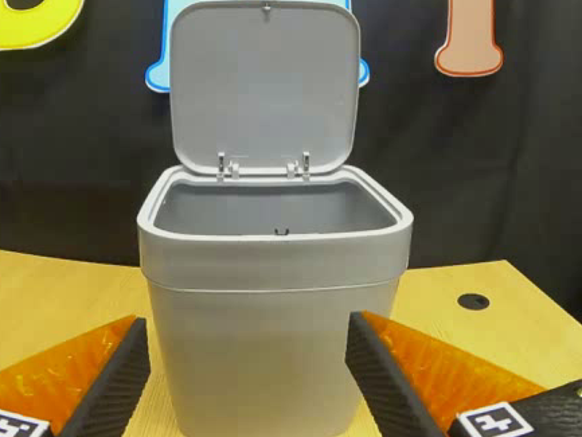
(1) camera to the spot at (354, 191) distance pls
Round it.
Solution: Around 0.43 m.
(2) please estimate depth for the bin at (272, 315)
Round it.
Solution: 0.31 m from the camera.
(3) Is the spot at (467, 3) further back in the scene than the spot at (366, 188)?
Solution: yes
